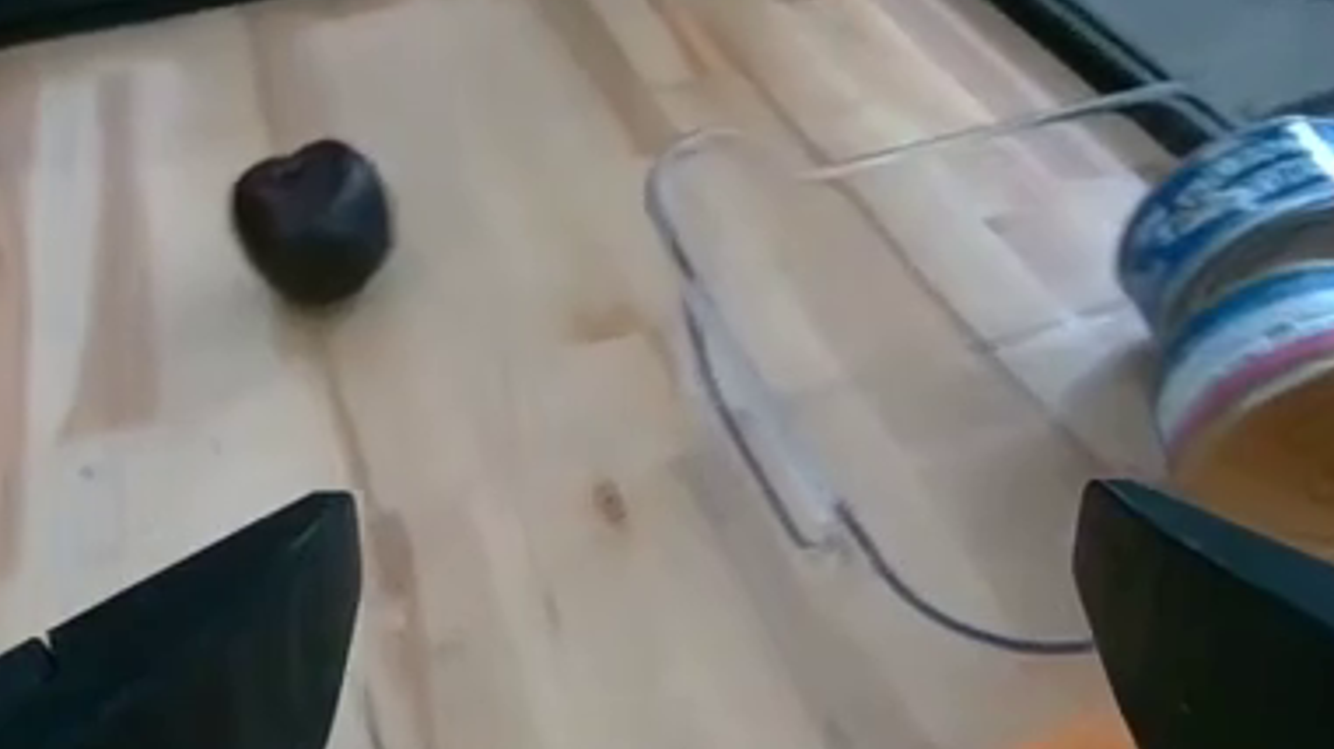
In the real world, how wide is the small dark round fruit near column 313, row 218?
5.1cm
